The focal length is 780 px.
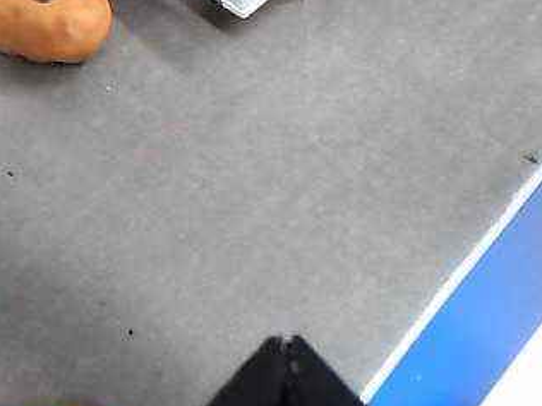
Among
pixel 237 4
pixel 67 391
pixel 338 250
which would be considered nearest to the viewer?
pixel 67 391

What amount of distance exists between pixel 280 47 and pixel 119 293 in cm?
20.5

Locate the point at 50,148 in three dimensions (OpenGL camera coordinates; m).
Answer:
(-0.141, 0.035, -0.503)

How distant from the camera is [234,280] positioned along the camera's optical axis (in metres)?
0.456

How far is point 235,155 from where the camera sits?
497 millimetres

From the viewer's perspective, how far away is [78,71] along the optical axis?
53.3 cm

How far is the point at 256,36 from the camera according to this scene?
0.543 m

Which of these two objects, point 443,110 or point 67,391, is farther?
point 443,110

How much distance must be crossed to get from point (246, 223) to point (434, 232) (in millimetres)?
114

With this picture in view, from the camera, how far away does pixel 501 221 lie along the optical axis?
46.8 cm

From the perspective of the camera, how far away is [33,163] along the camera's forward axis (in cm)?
49.8

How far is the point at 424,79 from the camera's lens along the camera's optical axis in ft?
1.712

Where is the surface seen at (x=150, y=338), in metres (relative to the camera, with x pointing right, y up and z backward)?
(-0.068, -0.077, -0.440)

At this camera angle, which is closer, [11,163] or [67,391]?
[67,391]

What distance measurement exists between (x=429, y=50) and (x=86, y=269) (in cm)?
27.1

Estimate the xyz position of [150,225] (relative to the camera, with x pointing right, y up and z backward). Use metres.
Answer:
(-0.073, -0.014, -0.474)

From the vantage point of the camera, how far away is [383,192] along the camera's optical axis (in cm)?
48.1

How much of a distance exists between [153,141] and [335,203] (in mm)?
125

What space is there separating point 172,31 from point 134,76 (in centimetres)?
4.5

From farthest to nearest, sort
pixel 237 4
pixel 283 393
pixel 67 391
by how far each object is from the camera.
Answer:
pixel 237 4 → pixel 67 391 → pixel 283 393

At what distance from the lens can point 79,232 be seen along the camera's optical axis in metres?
0.473

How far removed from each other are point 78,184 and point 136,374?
0.131 meters

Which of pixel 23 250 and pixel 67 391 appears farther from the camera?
pixel 23 250
